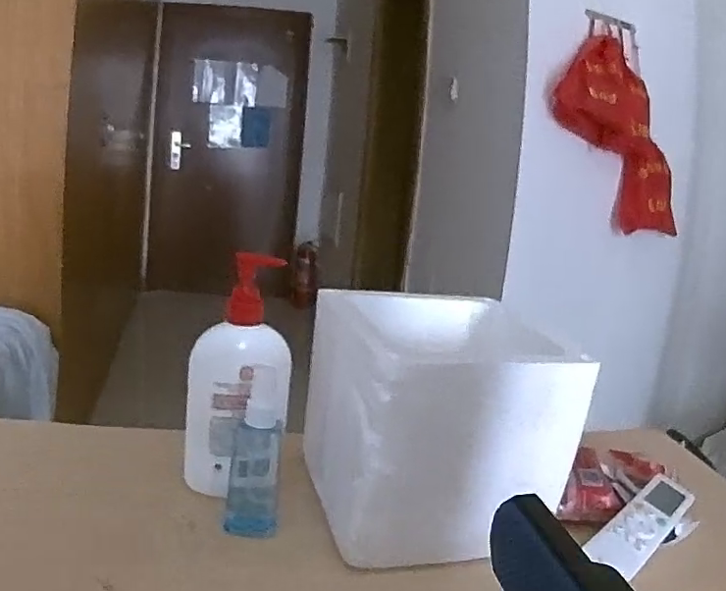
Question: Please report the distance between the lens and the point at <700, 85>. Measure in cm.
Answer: 178.6 centimeters.

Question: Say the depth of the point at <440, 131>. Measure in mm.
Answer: 2234 millimeters, roughly.

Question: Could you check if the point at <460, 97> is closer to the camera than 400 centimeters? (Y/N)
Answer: Y

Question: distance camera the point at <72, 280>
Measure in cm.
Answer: Looks like 167.2 centimeters.

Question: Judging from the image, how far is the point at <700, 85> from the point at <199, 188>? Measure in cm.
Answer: Looks like 313.0 centimeters.

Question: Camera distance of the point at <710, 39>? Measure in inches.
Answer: The point at <710, 39> sits about 69.4 inches away.

